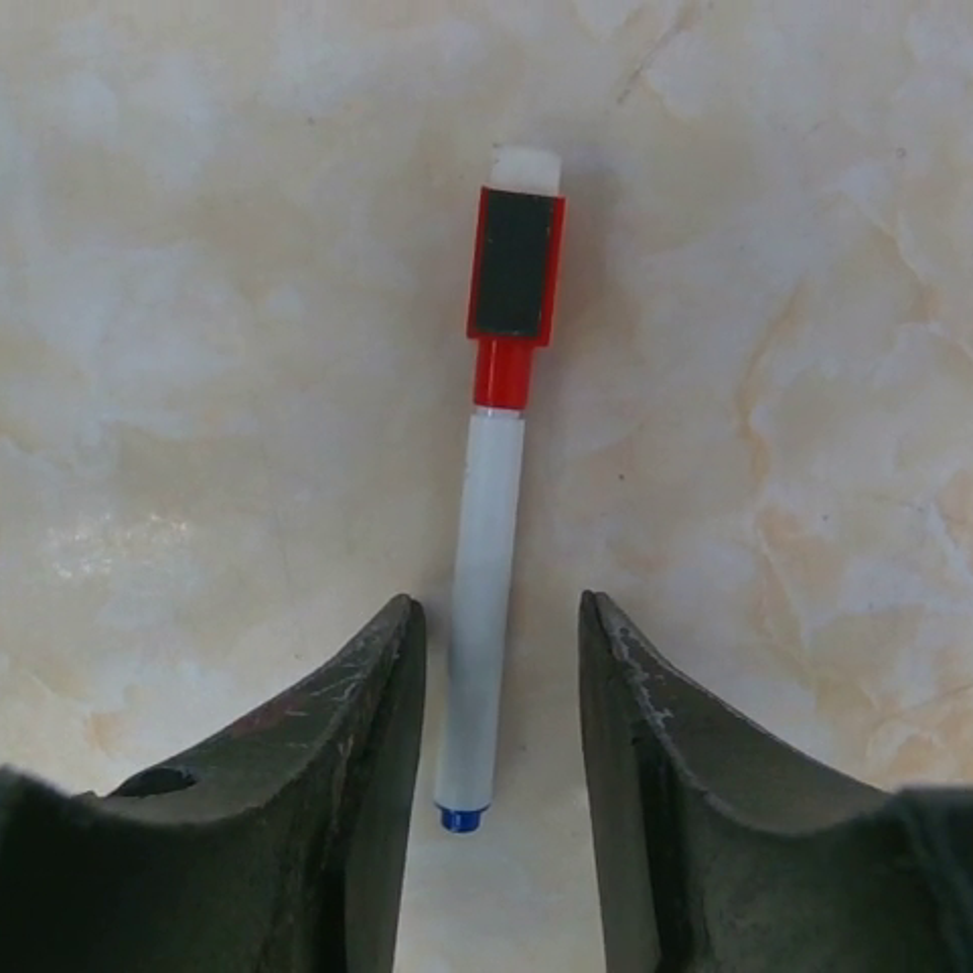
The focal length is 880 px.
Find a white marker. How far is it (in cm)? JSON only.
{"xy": [521, 207], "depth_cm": 13.3}
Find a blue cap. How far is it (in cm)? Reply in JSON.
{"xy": [463, 821], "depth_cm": 15.1}
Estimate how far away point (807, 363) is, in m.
0.15
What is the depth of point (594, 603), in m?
0.14
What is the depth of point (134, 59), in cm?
13.9
